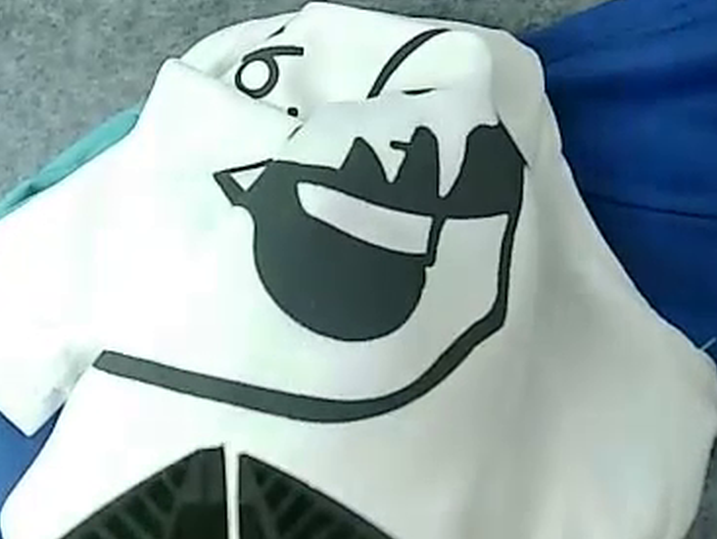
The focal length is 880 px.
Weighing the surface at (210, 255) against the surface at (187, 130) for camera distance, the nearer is the surface at (210, 255).
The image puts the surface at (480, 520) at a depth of 0.181 m.
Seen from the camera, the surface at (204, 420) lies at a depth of 0.162 m.
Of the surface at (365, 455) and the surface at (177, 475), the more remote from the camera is the surface at (365, 455).
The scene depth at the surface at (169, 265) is 0.176 m.
